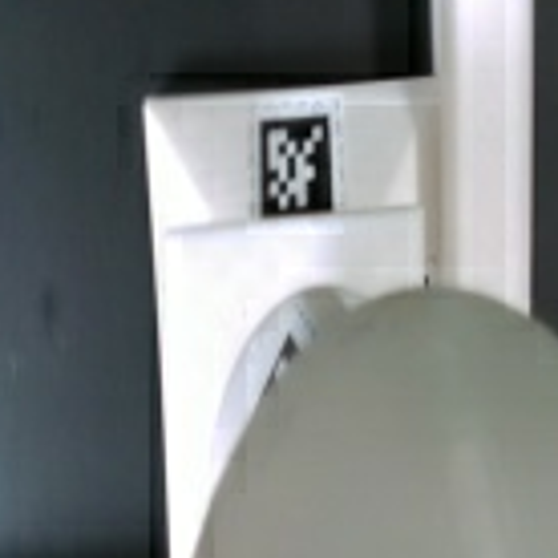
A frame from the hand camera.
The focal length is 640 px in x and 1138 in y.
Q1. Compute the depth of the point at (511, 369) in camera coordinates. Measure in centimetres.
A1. Its depth is about 7.3 cm.

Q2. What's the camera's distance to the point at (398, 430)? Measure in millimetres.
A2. The camera is 73 mm from the point at (398, 430).

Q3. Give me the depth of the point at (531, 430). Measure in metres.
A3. The camera is 0.071 m from the point at (531, 430).

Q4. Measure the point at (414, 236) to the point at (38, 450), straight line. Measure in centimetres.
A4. approx 13.1 cm

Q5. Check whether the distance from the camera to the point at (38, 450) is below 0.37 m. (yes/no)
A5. yes

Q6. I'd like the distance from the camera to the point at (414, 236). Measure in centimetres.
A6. It's 13.8 cm away.

